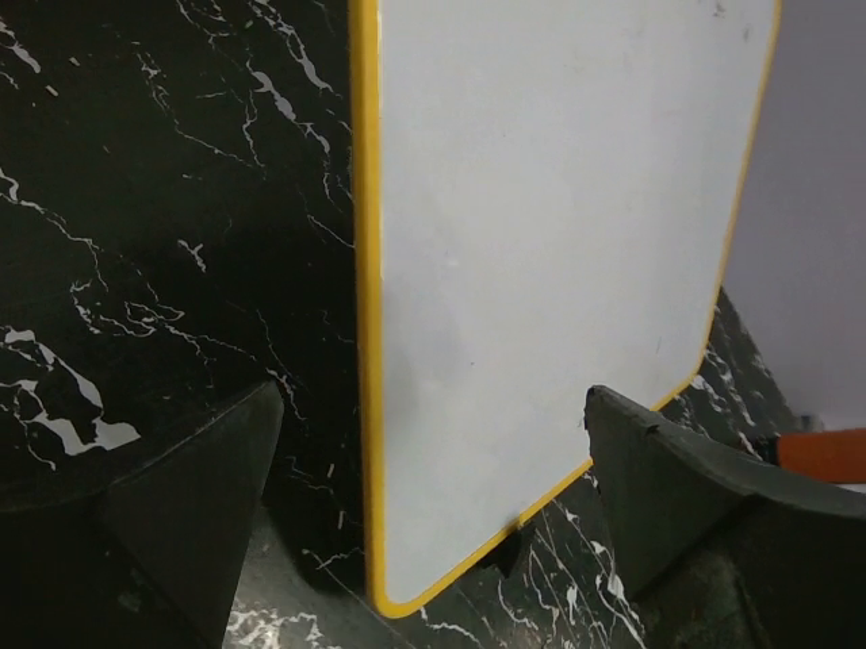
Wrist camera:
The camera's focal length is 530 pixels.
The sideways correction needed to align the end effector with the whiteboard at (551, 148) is 4.6 centimetres right.
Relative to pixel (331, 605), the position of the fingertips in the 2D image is higher.
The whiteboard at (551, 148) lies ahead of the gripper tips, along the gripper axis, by 10.2 centimetres.
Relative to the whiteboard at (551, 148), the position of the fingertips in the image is lower.
